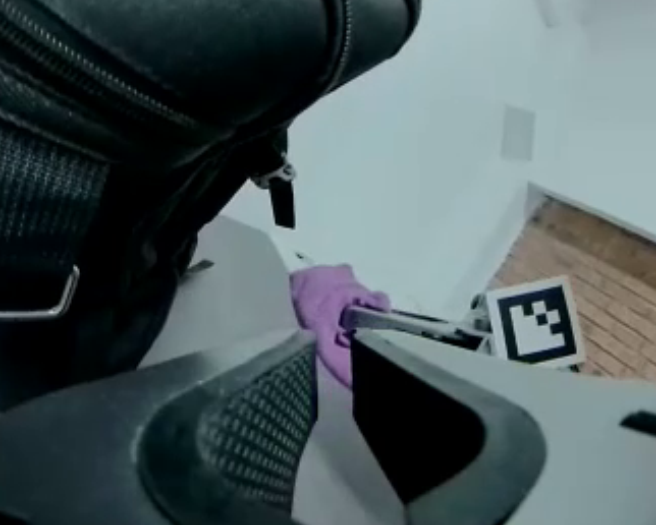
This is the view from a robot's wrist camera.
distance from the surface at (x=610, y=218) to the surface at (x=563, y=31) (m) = 0.897
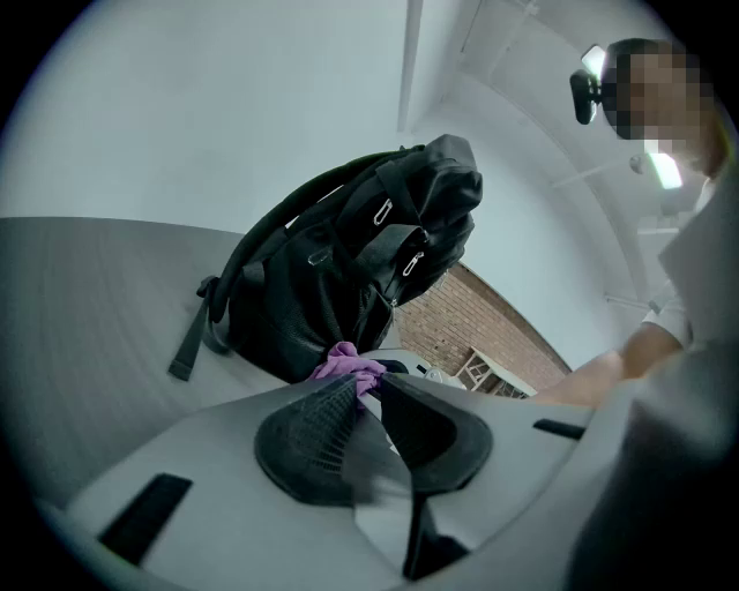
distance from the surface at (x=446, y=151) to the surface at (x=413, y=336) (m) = 1.946
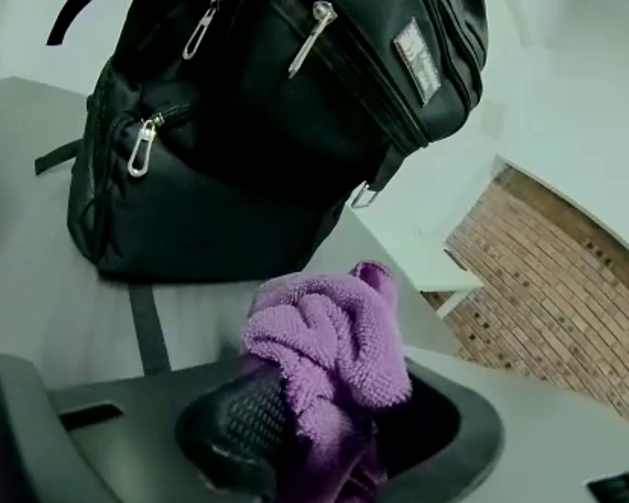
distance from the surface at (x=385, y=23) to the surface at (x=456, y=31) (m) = 0.111
